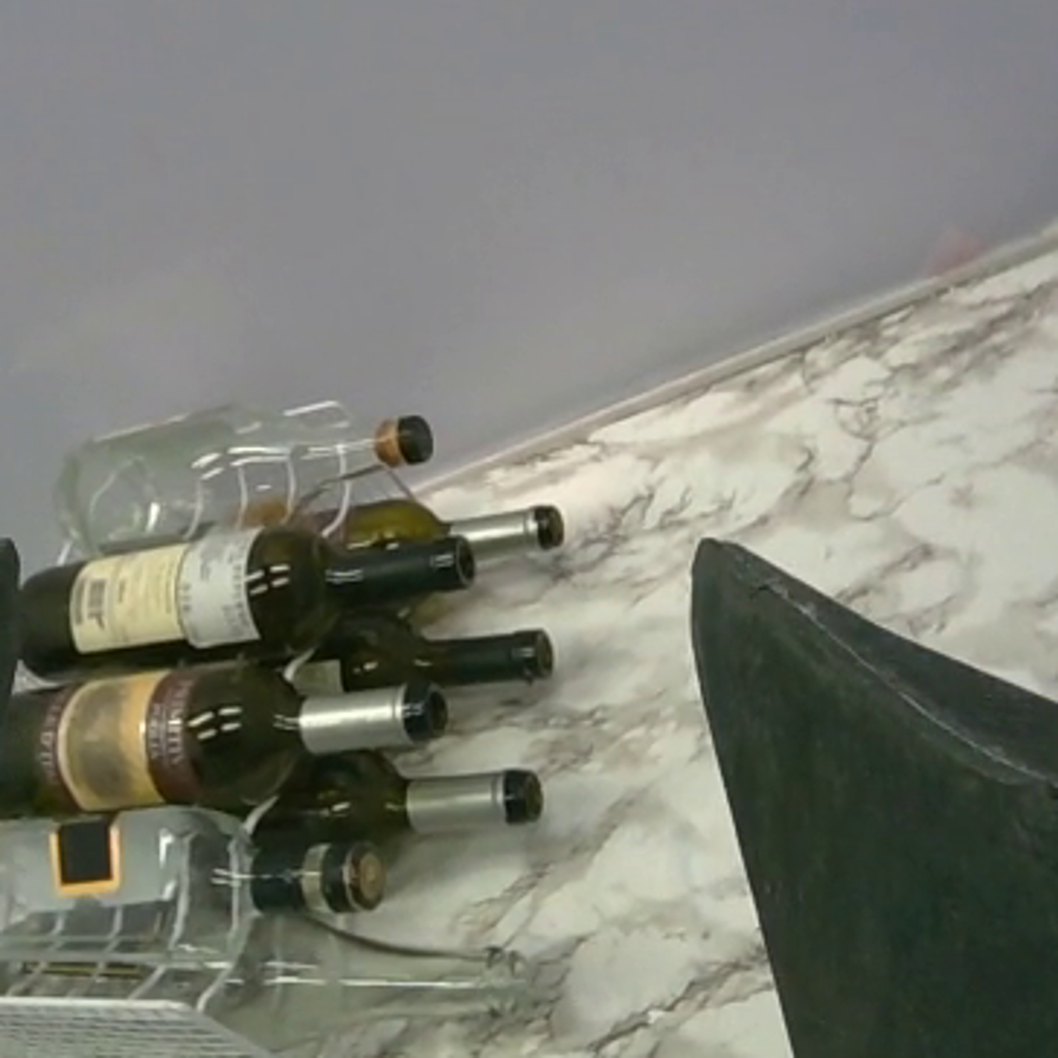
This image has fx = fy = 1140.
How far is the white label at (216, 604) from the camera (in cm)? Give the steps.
Physical span ≈ 6.1 cm
Edges: (214, 644), (220, 534)
Span in the image = √((220 − 214)² + (644 − 534)²) = 110 px
Distance from the camera = focal length × physical span ÷ span in the image = 1140 × 6.1 ÷ 110 = 63.2 cm
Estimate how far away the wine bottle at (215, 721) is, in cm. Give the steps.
Physical span ≈ 6.8 cm
Edges: (214, 667), (219, 807)
Span in the image = √((219 − 214)² + (807 − 667)²) = 140 px
Distance from the camera = focal length × physical span ÷ span in the image = 1140 × 6.8 ÷ 140 = 55.4 cm
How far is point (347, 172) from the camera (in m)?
0.702
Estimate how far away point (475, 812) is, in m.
0.594
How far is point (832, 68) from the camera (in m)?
0.666
